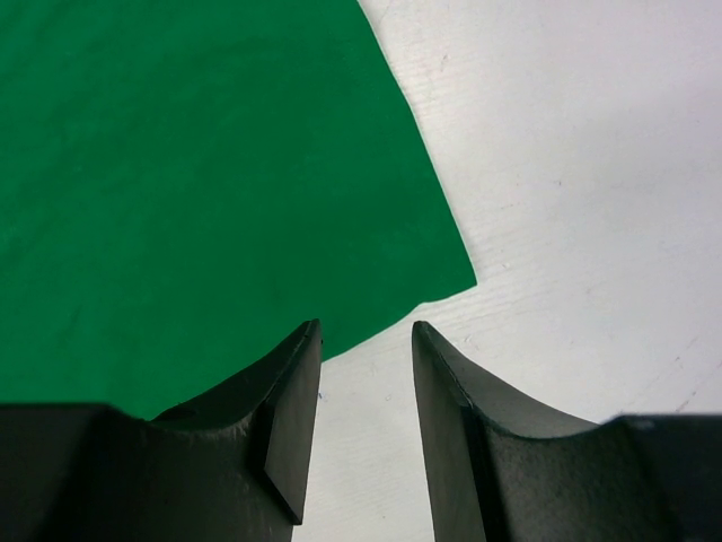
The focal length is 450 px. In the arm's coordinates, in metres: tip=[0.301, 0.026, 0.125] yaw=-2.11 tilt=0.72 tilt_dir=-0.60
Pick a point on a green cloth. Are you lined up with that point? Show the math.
Green cloth: at (219, 181)
Where the gripper would land if lowered vertically: (356, 277)
Gap right in the image ≈ -0.076 m
Gap up in the image ≈ 0.055 m
Image right, in the arm's axes = (cos(yaw), sin(yaw)) = (cos(-2.11), sin(-2.11)) = (-0.513, -0.858)
Image up, in the arm's axes = (-sin(yaw), cos(yaw)) = (0.858, -0.513)
Move = gap right × image right + gap up × image up = -0.076 × (-0.513, -0.858) + 0.055 × (0.858, -0.513) = (0.086, 0.037) m
Goal = tip + move = (0.301, 0.026) + (0.086, 0.037) = (0.387, 0.063) m
Length of the move = √(0.086² + 0.037²) = 0.094 m
Lined up (within 0.02 m)? 0.094 ≥ 0.02, so no
